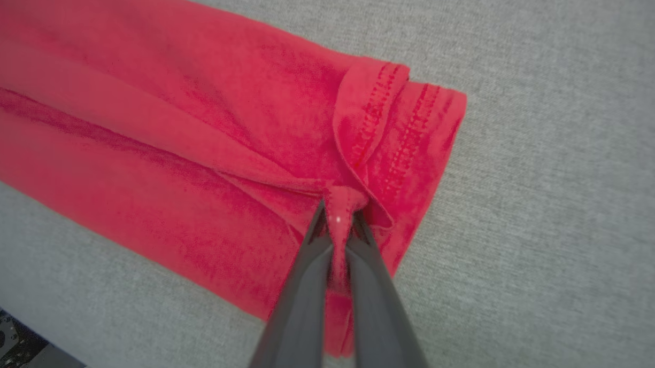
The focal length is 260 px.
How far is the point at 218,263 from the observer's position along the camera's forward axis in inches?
4.88

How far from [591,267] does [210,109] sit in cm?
18.3

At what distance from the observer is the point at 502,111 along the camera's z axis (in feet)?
0.380

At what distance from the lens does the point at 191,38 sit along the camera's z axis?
0.427 ft

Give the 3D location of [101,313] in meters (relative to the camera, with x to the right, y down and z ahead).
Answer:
(-0.120, 0.069, 0.135)

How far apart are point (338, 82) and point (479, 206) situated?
8.2cm

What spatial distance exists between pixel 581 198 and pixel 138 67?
222 mm

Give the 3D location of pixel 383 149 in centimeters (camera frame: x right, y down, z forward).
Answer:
(2.2, -1.4, 10.6)

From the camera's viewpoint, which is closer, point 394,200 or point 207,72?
point 394,200

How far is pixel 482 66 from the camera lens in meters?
0.120

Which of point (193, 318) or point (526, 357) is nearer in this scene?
point (526, 357)

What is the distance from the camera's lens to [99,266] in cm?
13.7

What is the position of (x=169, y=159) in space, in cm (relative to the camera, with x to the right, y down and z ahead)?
(-8.1, -1.2, 13.2)

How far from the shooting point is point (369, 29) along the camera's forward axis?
0.129 meters

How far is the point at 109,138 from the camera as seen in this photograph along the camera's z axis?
13.7 cm

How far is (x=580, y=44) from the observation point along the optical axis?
0.385 feet

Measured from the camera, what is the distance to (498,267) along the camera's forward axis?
0.108 m

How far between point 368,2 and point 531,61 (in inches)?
3.27

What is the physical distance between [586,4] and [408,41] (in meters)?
0.092

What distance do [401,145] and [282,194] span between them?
0.182 ft

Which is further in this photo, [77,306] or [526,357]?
[77,306]
